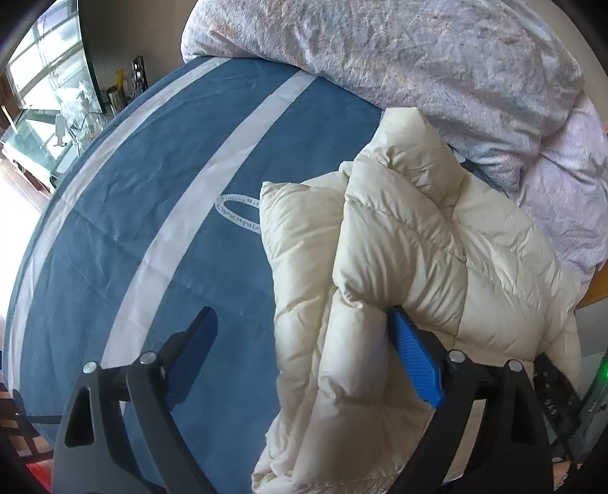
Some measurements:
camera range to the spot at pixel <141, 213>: 153 millimeters
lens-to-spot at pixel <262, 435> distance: 121 millimeters
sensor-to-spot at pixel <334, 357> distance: 95 millimeters
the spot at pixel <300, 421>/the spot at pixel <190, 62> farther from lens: the spot at pixel <190, 62>
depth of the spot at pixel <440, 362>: 67 millimeters
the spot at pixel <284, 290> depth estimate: 118 millimeters
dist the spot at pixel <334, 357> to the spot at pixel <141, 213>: 171 millimeters
